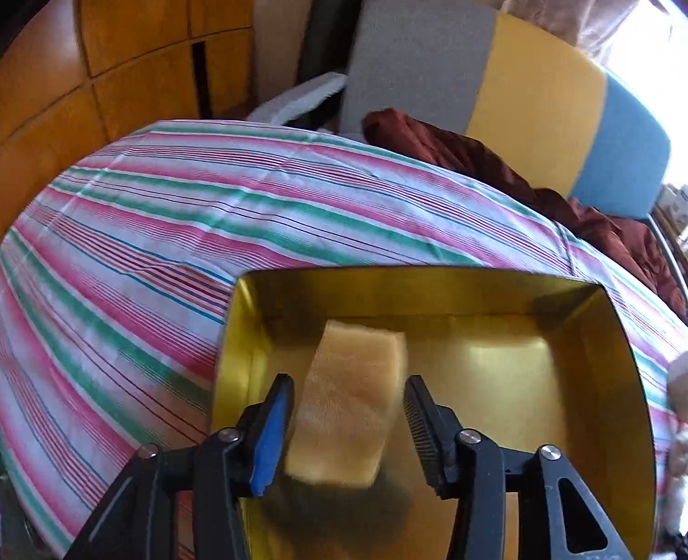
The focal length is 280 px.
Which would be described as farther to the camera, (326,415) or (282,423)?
(326,415)

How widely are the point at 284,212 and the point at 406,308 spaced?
0.456 feet

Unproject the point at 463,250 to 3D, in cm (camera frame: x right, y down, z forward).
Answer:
(10.6, -2.8, 23.5)

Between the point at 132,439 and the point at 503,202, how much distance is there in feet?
1.362

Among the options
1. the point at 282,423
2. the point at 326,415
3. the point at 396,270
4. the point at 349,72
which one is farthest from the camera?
the point at 349,72

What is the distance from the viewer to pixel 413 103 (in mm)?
674

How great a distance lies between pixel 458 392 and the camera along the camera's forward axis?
0.158 meters

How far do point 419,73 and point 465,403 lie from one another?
31.89 inches

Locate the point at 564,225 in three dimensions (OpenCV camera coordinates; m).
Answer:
(0.304, -0.084, 0.298)

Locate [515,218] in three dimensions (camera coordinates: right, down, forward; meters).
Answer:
(0.193, -0.074, 0.273)

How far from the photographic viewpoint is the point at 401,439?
13.9 cm

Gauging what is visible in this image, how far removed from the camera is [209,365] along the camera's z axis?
0.158 metres

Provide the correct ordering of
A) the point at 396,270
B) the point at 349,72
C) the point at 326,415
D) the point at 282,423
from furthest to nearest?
the point at 349,72 → the point at 396,270 → the point at 326,415 → the point at 282,423

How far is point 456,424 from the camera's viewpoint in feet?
0.255

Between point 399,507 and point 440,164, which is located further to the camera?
point 440,164

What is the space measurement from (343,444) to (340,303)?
0.085 metres

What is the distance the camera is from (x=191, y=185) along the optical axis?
27.1 centimetres

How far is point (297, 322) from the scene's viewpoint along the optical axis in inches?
7.02

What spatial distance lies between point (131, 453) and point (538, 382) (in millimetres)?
285

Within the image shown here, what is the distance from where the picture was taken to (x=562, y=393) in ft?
0.510

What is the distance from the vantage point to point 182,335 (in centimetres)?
16.8

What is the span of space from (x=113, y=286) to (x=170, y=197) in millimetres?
119

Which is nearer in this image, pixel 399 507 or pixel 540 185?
pixel 399 507
